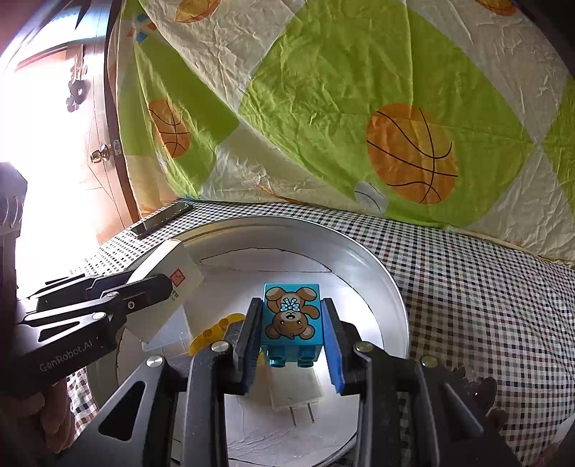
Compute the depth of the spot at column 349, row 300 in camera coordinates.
222 millimeters
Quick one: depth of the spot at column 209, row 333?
152 millimeters
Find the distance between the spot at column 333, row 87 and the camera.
266 millimeters
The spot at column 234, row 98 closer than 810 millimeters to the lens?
yes
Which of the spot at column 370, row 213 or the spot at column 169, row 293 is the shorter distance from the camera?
the spot at column 169, row 293
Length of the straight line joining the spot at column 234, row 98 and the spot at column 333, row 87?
193 millimeters
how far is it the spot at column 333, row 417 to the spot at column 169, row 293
150 millimeters
